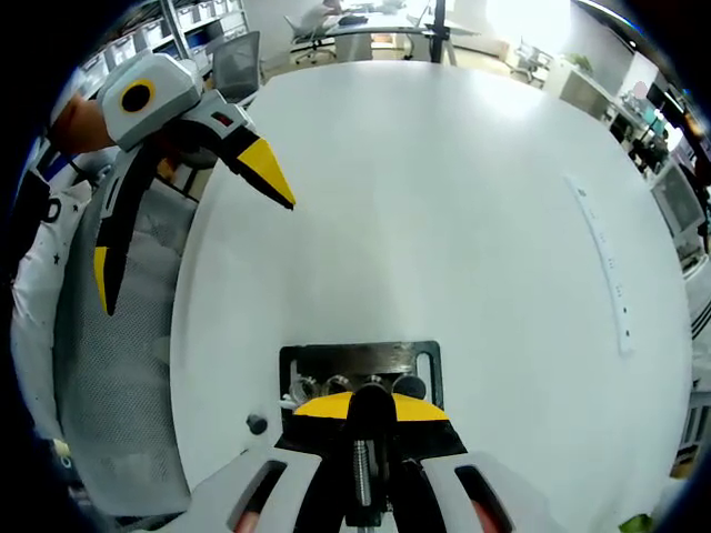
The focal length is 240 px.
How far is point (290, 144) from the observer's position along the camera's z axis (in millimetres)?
289

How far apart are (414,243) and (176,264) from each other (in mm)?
307

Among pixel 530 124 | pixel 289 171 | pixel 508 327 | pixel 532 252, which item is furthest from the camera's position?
pixel 530 124

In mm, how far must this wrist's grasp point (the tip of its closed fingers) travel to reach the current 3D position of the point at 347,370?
28

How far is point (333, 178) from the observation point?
259mm

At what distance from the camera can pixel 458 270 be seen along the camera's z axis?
0.214 metres

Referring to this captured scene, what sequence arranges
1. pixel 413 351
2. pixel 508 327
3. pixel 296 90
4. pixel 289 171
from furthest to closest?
pixel 296 90 → pixel 289 171 → pixel 508 327 → pixel 413 351

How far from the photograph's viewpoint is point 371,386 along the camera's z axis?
0.121m

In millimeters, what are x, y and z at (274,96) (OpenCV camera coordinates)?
(-193, -398, 362)

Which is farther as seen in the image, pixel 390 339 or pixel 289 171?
pixel 289 171

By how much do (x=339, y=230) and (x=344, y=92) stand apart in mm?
322

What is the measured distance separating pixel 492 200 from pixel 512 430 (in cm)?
25.2

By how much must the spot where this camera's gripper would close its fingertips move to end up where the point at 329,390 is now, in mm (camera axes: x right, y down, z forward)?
(-27, 7, 13)

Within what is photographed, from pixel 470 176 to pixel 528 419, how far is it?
28.4 centimetres

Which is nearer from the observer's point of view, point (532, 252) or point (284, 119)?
point (532, 252)

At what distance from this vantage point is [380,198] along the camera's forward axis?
24.5cm

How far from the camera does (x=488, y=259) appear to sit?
0.216 m

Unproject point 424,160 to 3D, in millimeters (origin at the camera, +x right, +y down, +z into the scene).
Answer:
(76, -153, 264)

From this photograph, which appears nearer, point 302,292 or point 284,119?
point 302,292

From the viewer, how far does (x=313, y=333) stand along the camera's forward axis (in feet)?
0.662

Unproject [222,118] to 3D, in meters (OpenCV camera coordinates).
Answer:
(-0.097, -0.112, 0.111)

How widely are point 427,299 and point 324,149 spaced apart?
0.767 feet

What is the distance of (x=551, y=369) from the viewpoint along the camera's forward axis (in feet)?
0.573

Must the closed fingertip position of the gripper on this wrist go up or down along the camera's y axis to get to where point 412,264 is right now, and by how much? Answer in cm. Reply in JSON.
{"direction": "up", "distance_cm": 7.8}

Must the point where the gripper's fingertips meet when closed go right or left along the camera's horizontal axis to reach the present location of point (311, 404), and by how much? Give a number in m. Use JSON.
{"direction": "left", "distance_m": 0.027}

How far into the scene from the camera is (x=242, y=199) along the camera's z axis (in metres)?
0.259

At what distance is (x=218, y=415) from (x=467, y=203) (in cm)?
35.1
